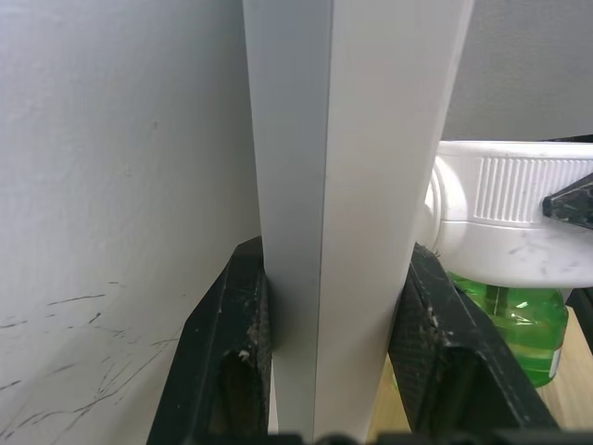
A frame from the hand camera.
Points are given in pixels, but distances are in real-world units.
How long would a straight line from the point at (101, 398) to the point at (117, 220) be?
about 49 millimeters

How far is the point at (101, 398) from me, looking through this camera?
about 97 millimeters

Based on this photo, what's the distance between the point at (322, 306) and the point at (19, 247)?
about 61 millimeters

Let me know the depth of the point at (19, 247).
about 71 millimeters

What distance is there between the point at (446, 278) and the point at (28, 287)?
about 85 millimeters

Camera distance of the point at (437, 324)?
about 61 millimeters

Compute the depth of the point at (117, 220) in camera coordinates.
about 88 millimeters

